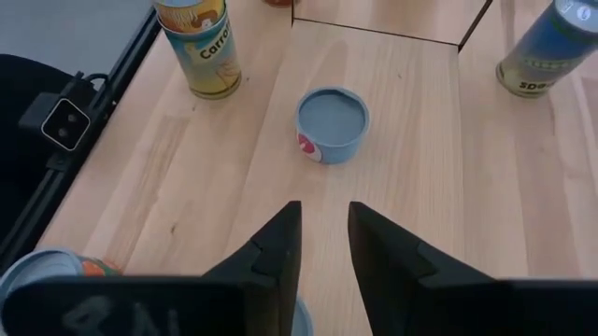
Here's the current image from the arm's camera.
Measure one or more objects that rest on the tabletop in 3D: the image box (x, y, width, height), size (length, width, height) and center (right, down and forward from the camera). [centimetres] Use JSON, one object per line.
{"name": "small blue-grey can", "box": [296, 87, 74, 77], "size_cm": [6.7, 6.3, 3.3], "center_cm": [3.0, -3.8, 28.2]}

